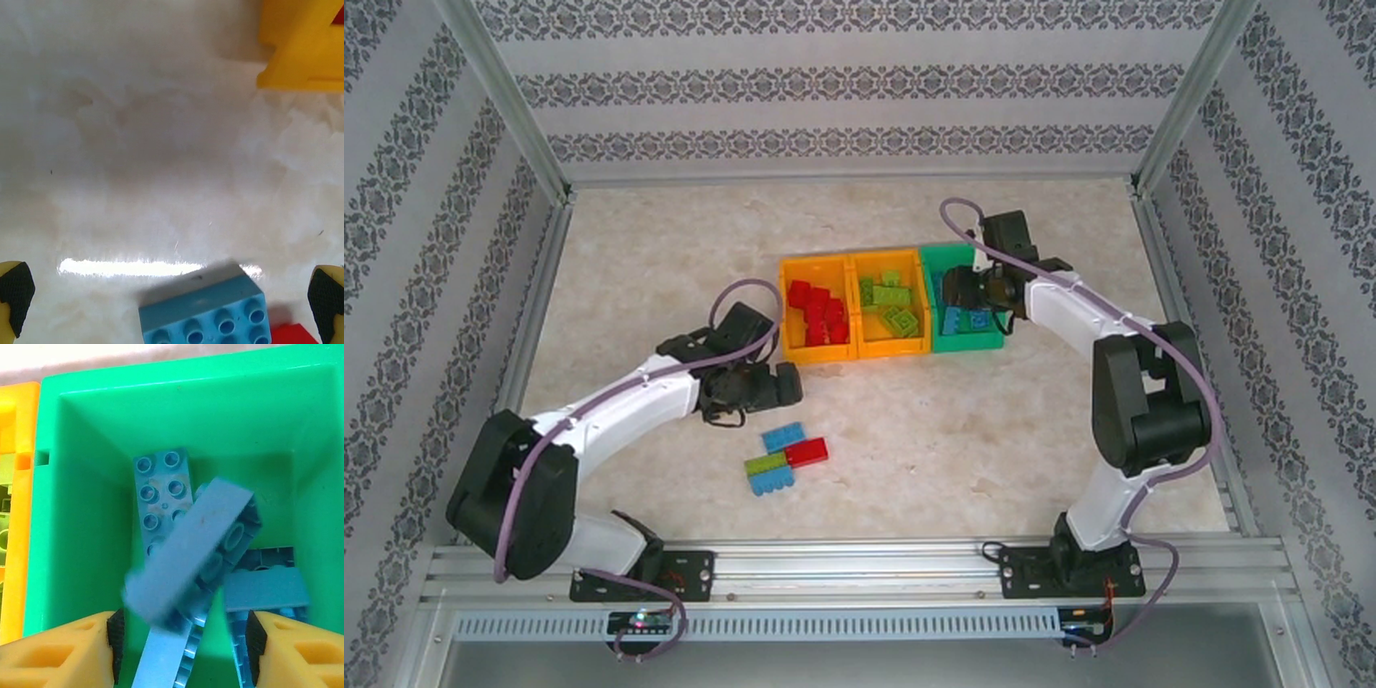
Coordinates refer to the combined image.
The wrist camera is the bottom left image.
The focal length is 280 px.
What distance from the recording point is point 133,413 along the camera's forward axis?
0.402ft

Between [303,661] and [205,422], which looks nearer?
[303,661]

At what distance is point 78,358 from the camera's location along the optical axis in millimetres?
211

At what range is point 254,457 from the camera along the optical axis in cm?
16.3

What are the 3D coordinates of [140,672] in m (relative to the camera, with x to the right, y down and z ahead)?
(-0.015, 0.075, 0.133)

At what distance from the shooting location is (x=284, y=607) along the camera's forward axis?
101 mm

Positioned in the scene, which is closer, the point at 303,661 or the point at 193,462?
the point at 303,661

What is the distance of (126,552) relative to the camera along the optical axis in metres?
0.17

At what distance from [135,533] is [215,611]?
0.07m

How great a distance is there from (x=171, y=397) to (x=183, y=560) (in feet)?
0.21

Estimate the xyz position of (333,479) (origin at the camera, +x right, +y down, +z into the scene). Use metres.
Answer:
(0.055, -0.012, 0.093)

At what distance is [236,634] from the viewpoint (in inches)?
4.17

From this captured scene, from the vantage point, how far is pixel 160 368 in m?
0.10

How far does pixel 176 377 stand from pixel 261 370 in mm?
30

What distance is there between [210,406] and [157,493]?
0.187ft

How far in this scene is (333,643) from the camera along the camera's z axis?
0.219 ft

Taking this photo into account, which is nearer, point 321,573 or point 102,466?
point 321,573
